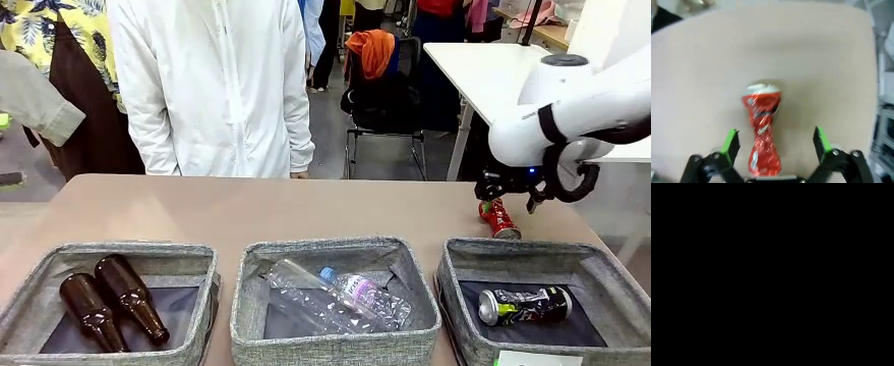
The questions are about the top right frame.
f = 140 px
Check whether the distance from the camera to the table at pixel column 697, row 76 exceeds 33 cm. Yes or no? no
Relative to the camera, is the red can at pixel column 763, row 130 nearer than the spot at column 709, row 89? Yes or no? yes
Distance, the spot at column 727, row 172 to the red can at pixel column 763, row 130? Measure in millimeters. 86 mm
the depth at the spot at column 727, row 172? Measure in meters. 0.077 m
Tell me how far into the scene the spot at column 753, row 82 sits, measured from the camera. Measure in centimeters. 20.2 cm
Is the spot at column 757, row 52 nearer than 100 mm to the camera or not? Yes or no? no
